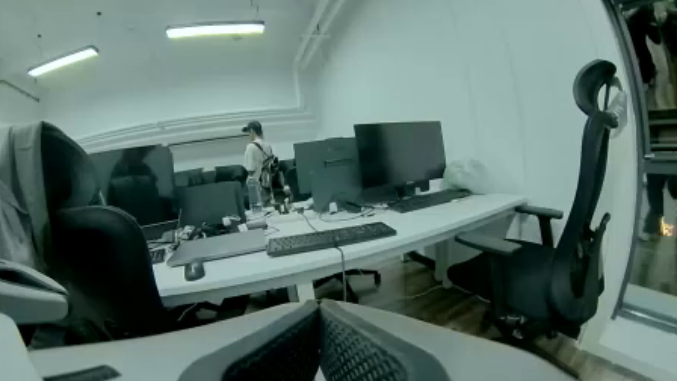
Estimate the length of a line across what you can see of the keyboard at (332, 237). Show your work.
Real span ≈ 45.0 cm
Edges: (266, 248), (393, 228)
Span in the image = √((393 - 266)² + (248 - 228)²) = 129 px
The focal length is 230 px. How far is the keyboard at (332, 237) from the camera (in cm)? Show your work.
Distance = focal length · real span / span in the image = 230 · 45.0 / 129 = 80.2 cm
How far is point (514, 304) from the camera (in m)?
0.586
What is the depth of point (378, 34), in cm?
213.0
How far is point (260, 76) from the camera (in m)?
3.498
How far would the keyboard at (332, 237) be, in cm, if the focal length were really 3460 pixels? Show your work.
Distance = focal length · real span / span in the image = 3460 · 45.0 / 129 = 1207.0 cm
